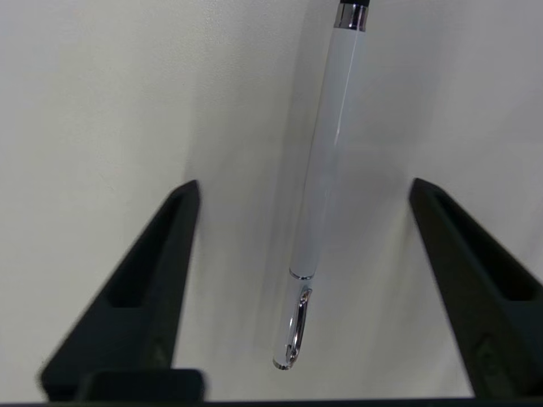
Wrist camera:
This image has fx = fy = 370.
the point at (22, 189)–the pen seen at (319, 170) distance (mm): 103
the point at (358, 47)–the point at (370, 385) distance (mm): 144
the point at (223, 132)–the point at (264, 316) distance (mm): 77
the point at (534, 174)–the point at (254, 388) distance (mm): 144
